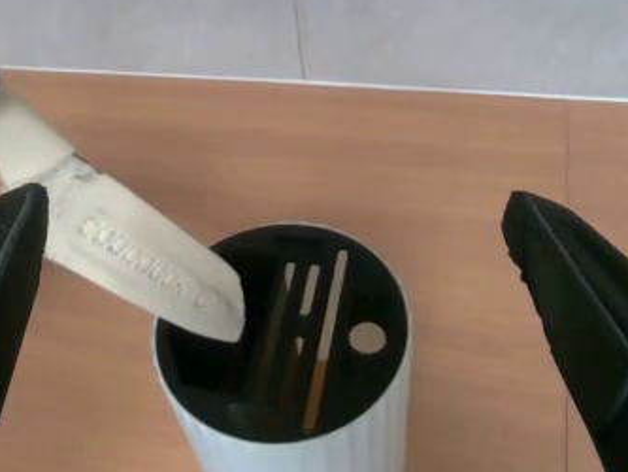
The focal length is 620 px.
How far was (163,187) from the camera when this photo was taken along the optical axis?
748 millimetres

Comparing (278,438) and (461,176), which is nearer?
(278,438)

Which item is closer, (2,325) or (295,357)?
(2,325)

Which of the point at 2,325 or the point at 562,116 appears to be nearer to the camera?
the point at 2,325

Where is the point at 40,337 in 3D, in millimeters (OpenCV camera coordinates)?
(-278, 103, 598)

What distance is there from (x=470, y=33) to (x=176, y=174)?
38.3 centimetres

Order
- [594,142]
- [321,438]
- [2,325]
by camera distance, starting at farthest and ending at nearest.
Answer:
[594,142]
[321,438]
[2,325]

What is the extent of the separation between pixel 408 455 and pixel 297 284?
220 millimetres

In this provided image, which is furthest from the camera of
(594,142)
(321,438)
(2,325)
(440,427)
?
(594,142)

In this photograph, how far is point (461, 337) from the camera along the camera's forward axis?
57.4cm

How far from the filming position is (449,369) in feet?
1.817

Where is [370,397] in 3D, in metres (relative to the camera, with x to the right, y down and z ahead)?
(0.028, 0.084, 0.328)

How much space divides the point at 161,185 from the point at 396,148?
0.290 metres

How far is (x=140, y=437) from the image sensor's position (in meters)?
0.524

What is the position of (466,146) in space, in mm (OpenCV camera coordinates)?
(172, -103, 732)

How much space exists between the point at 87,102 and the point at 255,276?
63.3 cm

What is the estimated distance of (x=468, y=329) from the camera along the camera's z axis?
1.903 ft

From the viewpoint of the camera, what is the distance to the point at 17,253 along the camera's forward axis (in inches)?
3.95

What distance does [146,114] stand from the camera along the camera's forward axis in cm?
84.7

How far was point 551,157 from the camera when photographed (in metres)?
0.716

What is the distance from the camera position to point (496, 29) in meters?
0.704

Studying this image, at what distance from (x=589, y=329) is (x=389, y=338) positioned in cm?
24.6

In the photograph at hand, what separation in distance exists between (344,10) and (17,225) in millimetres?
683
